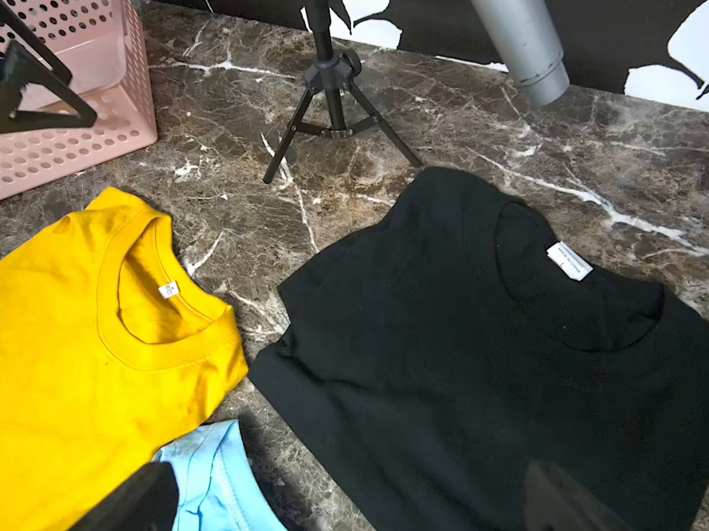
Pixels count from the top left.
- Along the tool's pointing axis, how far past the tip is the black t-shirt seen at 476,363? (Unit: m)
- About 0.154 meters.
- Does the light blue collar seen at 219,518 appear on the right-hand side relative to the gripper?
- no
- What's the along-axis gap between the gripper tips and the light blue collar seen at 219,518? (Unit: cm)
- 8.4 centimeters in the pointing direction.
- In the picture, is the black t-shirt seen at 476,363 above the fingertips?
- Yes.
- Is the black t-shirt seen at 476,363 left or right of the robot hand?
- Should be right.
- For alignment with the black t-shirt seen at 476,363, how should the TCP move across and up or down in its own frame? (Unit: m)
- It's 0.099 meters to the right and 0.096 meters down in the gripper's frame.
